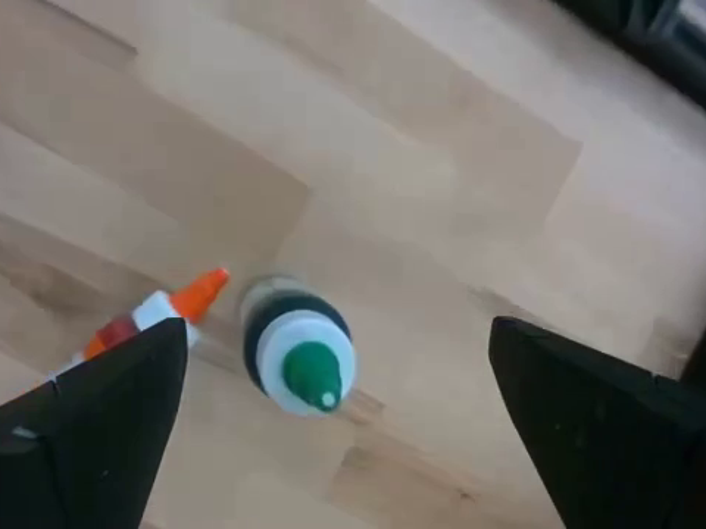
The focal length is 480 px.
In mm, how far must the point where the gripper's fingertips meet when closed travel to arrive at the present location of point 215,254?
124

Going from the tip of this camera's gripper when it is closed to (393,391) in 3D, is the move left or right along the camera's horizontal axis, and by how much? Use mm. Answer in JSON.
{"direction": "right", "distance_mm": 20}

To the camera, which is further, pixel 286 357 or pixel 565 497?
pixel 286 357

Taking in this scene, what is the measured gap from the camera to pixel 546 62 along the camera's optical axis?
0.818 ft

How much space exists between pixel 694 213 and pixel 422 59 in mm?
173

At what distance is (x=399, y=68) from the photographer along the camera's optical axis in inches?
9.09

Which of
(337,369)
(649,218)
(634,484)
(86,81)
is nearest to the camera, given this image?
(634,484)

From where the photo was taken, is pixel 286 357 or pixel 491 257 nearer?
pixel 286 357

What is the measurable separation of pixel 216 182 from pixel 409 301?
0.356 ft

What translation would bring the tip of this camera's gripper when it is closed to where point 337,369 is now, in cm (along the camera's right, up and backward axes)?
(-0.4, -0.9, -1.6)

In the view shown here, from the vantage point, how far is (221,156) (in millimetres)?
213

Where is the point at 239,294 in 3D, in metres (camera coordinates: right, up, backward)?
(-0.053, -0.014, -0.219)

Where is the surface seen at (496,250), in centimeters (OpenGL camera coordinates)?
(7.2, 0.7, -25.0)

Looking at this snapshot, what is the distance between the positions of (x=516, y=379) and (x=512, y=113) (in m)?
0.18

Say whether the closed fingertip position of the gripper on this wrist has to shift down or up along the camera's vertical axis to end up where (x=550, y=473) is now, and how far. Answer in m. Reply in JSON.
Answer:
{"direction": "down", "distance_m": 0.023}

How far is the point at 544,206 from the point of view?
0.836 ft

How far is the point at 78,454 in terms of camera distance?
6.0cm

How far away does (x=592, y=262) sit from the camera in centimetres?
26.4

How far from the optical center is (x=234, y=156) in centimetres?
21.4

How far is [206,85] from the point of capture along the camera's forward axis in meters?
0.21

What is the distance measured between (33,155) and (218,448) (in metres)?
0.16

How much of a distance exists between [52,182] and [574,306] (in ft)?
0.86

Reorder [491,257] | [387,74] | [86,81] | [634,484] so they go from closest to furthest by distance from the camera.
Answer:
1. [634,484]
2. [86,81]
3. [387,74]
4. [491,257]

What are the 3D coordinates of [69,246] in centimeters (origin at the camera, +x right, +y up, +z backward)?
(-12.4, 0.8, -19.8)

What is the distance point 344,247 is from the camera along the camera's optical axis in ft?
0.76

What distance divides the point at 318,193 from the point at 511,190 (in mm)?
99

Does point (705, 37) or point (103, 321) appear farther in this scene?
point (705, 37)
